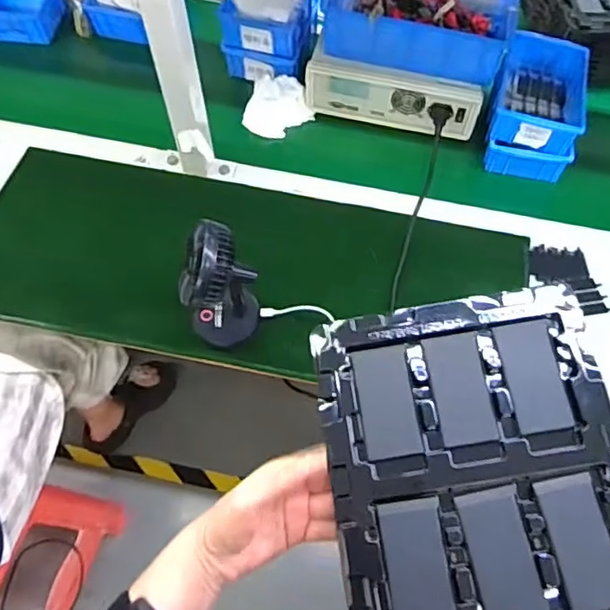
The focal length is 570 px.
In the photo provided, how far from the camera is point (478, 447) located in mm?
424

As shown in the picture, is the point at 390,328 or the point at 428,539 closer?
the point at 428,539

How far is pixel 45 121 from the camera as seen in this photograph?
2.196 meters

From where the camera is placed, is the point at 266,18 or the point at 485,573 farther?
the point at 266,18

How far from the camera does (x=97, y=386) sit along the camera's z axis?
1.184 m

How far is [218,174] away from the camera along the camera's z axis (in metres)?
0.930

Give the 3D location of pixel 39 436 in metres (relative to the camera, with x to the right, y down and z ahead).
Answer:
(-0.430, 0.216, 0.963)

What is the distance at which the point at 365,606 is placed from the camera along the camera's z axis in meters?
0.390

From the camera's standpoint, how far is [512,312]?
1.498 feet

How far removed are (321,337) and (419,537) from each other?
0.561 ft

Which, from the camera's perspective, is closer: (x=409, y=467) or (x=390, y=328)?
(x=409, y=467)

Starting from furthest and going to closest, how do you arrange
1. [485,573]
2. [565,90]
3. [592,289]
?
[565,90] → [592,289] → [485,573]

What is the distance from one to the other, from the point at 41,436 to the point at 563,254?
90.3 cm

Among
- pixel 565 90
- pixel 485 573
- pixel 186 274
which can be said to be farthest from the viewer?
pixel 565 90

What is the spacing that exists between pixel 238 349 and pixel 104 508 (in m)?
0.799

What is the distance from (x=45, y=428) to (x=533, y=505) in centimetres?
82.7

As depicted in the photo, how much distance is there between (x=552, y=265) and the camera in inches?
33.90

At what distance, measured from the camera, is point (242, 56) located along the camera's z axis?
1.016 m

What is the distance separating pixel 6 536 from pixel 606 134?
144.9 cm

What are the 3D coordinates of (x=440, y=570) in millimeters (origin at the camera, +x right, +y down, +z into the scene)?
(97, 188, 393)

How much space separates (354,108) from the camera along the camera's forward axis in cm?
97.7

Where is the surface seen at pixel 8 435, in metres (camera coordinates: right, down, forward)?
(-0.451, 0.202, 0.908)

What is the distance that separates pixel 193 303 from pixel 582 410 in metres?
0.416
